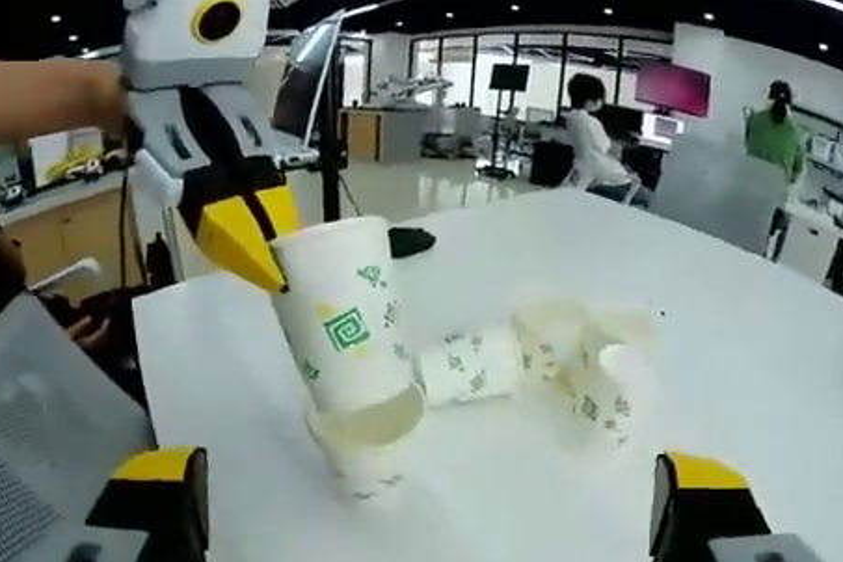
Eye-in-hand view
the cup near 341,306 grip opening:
58 mm
